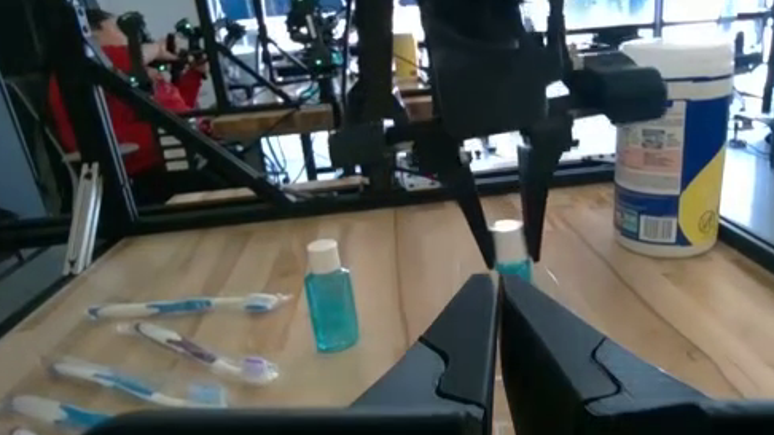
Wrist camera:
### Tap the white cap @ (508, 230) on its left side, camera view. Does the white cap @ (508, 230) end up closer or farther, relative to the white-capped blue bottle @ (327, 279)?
farther

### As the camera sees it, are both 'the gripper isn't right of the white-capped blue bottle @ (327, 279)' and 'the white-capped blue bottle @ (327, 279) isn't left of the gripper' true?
no

